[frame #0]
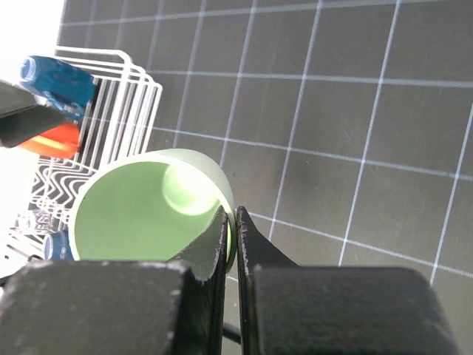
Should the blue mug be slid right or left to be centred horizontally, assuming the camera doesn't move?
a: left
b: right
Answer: b: right
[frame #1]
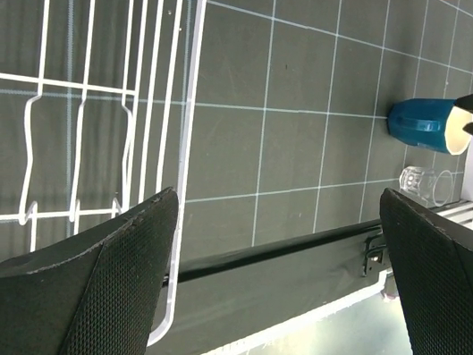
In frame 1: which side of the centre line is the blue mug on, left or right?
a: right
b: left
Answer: a: right
